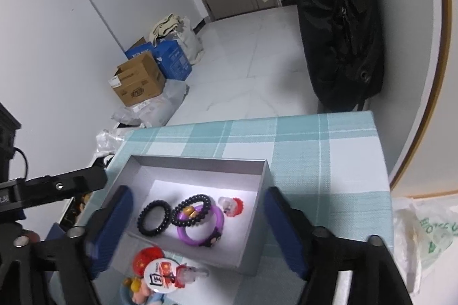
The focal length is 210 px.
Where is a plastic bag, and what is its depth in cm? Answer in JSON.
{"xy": [153, 112], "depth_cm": 110.9}
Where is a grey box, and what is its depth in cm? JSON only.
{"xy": [170, 179], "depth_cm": 28.3}
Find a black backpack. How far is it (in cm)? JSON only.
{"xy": [344, 3], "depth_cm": 21.9}
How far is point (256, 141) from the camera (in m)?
0.280
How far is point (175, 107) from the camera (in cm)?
120.8
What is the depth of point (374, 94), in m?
0.326
